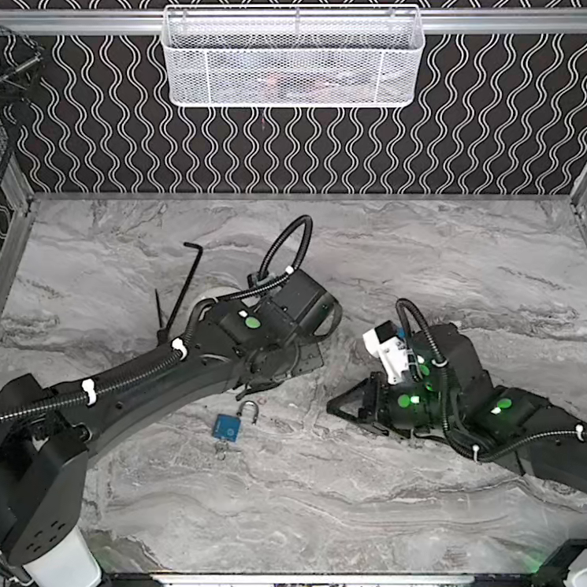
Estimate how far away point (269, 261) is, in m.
0.76
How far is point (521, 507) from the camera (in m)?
0.84
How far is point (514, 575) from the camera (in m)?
0.79
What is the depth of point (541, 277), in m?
1.10
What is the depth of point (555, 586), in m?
0.66
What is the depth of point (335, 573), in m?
0.79
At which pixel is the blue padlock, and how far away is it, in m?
(225, 426), 0.912 m
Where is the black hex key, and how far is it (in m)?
(191, 273), 1.095 m
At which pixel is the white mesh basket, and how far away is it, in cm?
(221, 64), 104.6 cm
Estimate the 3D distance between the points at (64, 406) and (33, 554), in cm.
12.0
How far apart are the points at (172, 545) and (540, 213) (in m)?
0.93
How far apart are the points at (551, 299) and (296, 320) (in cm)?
63.6
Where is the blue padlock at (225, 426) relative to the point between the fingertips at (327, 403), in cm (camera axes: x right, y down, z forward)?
-14.8, 6.0, 10.1
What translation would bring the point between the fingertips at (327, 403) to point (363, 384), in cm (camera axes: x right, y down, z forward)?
4.3, -3.6, -4.6
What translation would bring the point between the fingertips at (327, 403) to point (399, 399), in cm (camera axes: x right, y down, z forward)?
8.0, -2.7, -8.7
